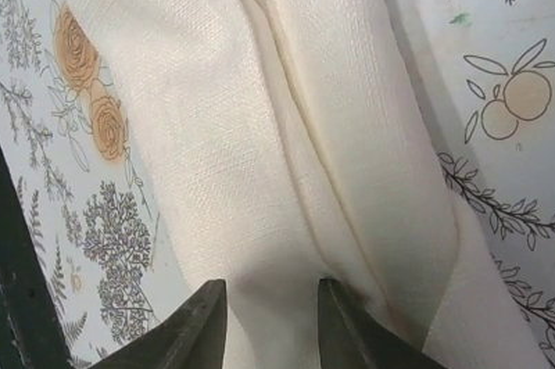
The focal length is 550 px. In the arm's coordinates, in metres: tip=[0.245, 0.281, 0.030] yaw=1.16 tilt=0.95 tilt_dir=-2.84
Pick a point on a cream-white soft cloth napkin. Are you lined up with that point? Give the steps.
Cream-white soft cloth napkin: pixel (231, 6)
Spot straight below the gripper: (287, 288)
Gap right in the image ≈ -0.015 m
Gap up in the image ≈ 0.076 m
Image right, in the arm's axes = (cos(yaw), sin(yaw)) = (cos(1.16), sin(1.16)) = (0.399, 0.917)
Image up, in the arm's axes = (-sin(yaw), cos(yaw)) = (-0.917, 0.399)
Move = gap right × image right + gap up × image up = -0.015 × (0.399, 0.917) + 0.076 × (-0.917, 0.399) = (-0.076, 0.017) m
New position = tip + move = (0.245, 0.281) + (-0.076, 0.017) = (0.169, 0.298) m
Distance to move = √((-0.076)² + 0.017²) = 0.078 m
Lined up (within 0.02 m)? 0.078 ≥ 0.02, so no
